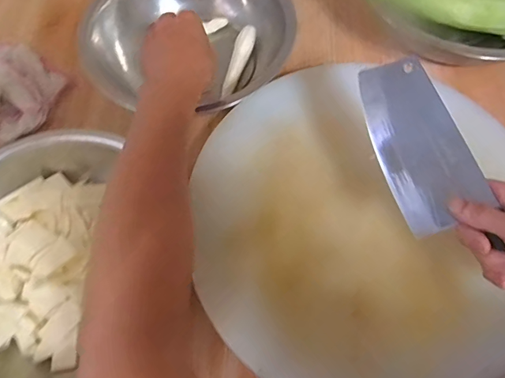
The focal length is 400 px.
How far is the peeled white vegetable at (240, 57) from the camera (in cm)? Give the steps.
Edge pixels: (248, 25), (227, 96)
Physical size ≈ 10.7 cm
Apparent size = √((248 - 227)² + (96 - 25)²) = 74 px
Distance from the camera = focal length × physical size / apparent size = 400 × 10.7 / 74 = 57.8 cm
